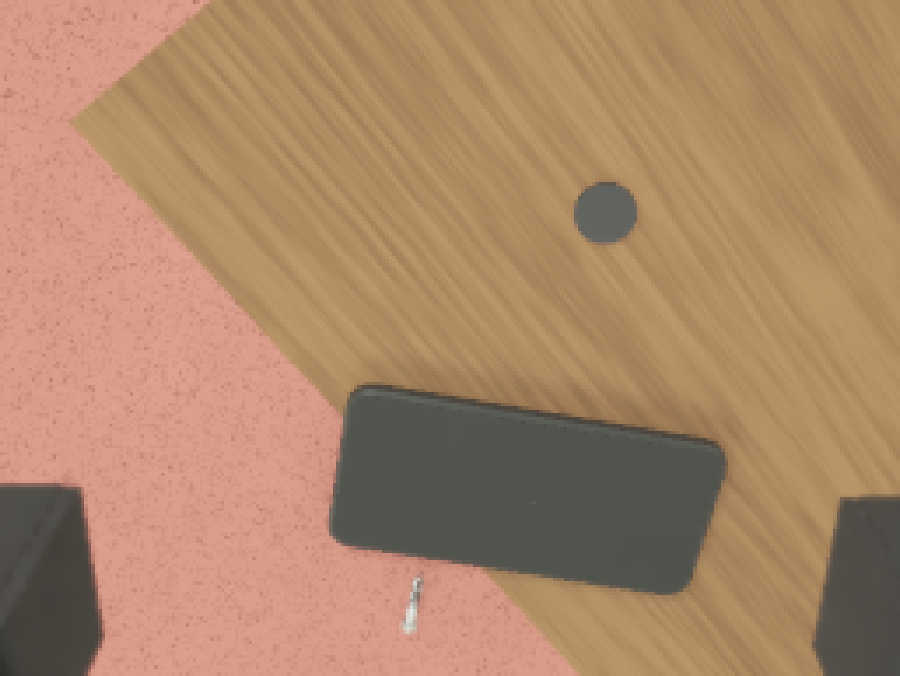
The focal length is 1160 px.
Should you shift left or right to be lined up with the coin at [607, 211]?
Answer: right
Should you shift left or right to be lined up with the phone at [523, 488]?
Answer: right
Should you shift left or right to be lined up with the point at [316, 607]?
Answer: left
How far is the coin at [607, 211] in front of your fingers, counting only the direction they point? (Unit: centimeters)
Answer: ~27.8 cm
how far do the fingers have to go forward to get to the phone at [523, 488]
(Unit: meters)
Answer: ~0.270 m
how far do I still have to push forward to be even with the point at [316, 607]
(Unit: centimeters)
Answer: ~27.8 cm
